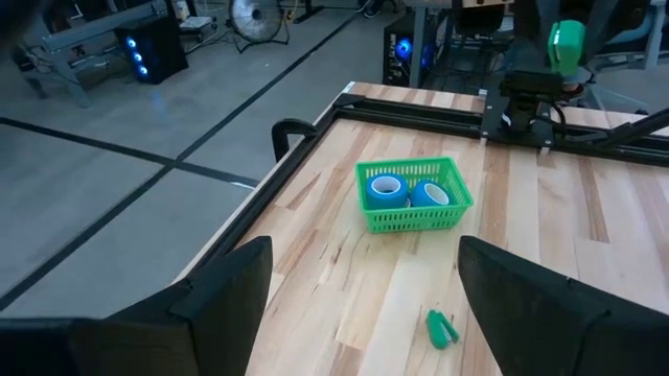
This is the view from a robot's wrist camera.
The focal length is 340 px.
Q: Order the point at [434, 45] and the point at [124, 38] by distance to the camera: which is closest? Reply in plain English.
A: In the comparison between the point at [434, 45] and the point at [124, 38], the closer to the camera is the point at [434, 45].
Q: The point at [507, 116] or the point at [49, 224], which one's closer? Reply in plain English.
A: In the comparison between the point at [49, 224] and the point at [507, 116], the closer to the camera is the point at [507, 116].
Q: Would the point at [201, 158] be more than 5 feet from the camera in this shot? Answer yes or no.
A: yes
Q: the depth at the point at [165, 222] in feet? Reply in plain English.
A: Seen from the camera, the point at [165, 222] lies at a depth of 5.8 feet.
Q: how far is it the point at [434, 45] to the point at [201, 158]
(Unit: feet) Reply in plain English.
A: The distance of the point at [434, 45] from the point at [201, 158] is about 5.7 feet.
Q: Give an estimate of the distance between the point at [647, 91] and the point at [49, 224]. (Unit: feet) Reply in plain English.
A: A straight line from the point at [647, 91] to the point at [49, 224] would be 12.8 feet long.
